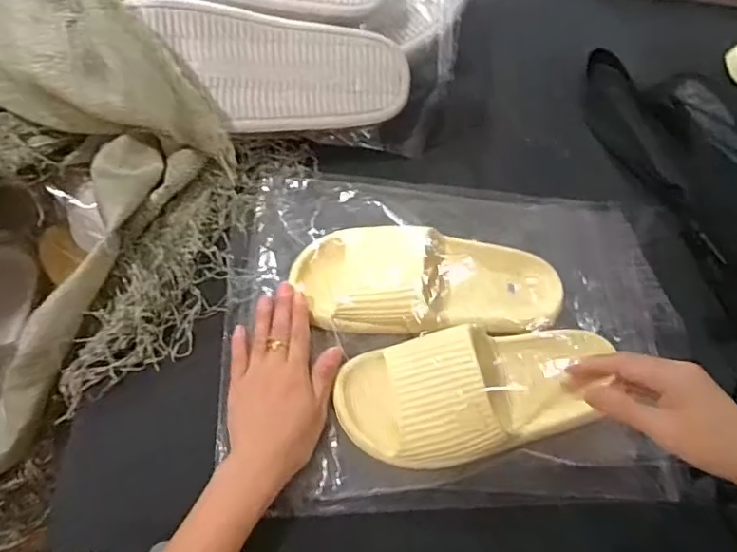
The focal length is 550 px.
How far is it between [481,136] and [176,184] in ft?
1.053

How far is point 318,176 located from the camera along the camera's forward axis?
573mm

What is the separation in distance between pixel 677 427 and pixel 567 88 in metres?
0.439

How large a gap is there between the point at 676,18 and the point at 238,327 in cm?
71.5

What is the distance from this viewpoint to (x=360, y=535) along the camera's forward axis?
24.39 inches

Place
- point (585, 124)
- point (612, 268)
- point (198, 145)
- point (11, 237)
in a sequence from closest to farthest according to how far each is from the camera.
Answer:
point (198, 145), point (612, 268), point (585, 124), point (11, 237)

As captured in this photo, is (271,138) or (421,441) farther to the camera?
(271,138)

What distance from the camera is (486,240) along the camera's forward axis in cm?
54.0

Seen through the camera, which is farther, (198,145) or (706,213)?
(706,213)

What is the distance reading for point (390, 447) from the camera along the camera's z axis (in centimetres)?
43.7

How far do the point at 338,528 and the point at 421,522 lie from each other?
0.095 m

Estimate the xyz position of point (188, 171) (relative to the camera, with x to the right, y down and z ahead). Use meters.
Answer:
(-0.173, -0.100, 0.521)

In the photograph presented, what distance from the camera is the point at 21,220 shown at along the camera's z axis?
754 millimetres

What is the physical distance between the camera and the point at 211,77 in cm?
50.8

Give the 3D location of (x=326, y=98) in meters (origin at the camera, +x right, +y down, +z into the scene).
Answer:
(-0.042, -0.174, 0.535)

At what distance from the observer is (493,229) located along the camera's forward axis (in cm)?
53.6

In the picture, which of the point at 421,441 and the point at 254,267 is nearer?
the point at 421,441

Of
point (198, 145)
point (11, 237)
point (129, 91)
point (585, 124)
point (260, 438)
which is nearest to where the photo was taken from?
point (260, 438)

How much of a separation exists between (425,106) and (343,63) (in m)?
0.094

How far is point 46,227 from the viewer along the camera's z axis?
0.783 metres

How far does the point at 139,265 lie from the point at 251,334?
0.114 m

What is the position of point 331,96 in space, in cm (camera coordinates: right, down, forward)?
(-3.6, -17.6, 53.6)

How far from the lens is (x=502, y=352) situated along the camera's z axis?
1.579ft
